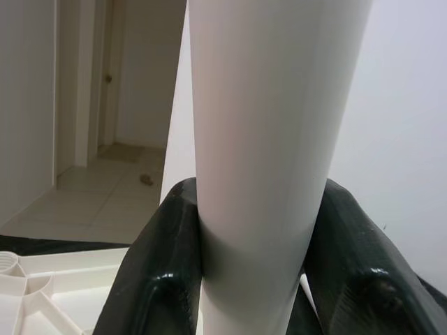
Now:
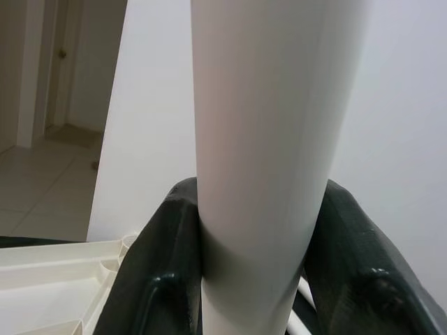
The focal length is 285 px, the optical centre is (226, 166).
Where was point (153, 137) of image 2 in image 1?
hidden
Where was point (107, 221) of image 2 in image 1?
hidden
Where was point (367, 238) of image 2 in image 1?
on the gripper
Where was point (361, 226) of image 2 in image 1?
on the gripper
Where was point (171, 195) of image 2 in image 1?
on the gripper
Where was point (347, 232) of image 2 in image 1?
on the gripper
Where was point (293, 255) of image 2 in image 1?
on the gripper
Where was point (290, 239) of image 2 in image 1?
on the gripper
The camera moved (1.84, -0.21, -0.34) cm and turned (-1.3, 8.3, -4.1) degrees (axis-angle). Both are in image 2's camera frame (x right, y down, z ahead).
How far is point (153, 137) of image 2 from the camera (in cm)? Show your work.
Same point in image 1: hidden, so can't triangulate
Estimated depth ~ 50.5 cm
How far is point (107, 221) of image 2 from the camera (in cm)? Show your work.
Same point in image 1: hidden, so can't triangulate
Estimated depth ~ 50.5 cm
